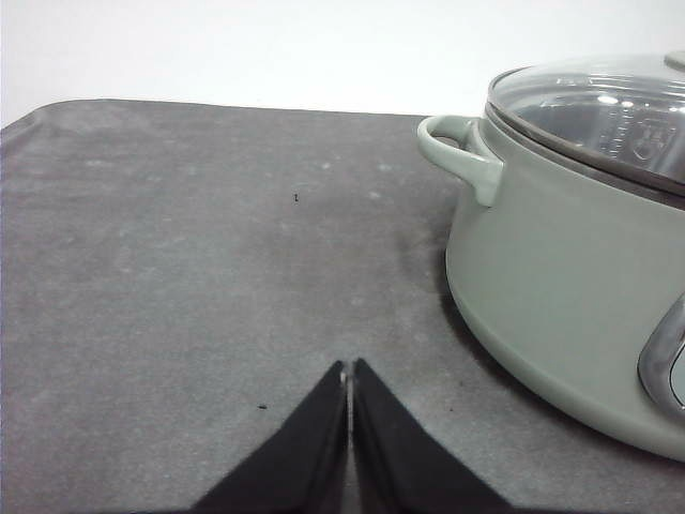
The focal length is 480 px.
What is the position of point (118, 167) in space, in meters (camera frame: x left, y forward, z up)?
(0.245, 0.503, 0.091)

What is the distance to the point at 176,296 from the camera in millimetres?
333

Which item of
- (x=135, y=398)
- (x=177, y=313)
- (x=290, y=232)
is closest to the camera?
(x=135, y=398)

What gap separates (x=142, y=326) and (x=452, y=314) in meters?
0.202

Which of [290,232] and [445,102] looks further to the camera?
[445,102]

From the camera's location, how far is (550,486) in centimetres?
23.0

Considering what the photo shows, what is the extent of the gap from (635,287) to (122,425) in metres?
0.244

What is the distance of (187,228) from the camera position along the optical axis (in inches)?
16.09

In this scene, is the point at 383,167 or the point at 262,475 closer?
the point at 262,475

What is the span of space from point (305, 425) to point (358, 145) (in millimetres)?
550

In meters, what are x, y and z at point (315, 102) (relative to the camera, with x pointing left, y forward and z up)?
(0.060, 0.710, 0.225)

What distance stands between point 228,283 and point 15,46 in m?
0.555

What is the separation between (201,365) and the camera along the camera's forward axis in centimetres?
28.1

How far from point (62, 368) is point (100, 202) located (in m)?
0.208

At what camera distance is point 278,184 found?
0.494 metres

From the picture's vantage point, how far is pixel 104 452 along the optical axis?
23.1 centimetres

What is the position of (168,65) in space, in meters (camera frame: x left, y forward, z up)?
(0.258, 0.671, 0.261)

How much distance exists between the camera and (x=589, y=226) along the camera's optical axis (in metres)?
0.202

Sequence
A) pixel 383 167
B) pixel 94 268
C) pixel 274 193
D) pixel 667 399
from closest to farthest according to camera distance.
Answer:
pixel 667 399
pixel 94 268
pixel 274 193
pixel 383 167

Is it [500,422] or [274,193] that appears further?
[274,193]

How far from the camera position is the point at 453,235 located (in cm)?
32.1

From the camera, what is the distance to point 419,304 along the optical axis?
341 millimetres
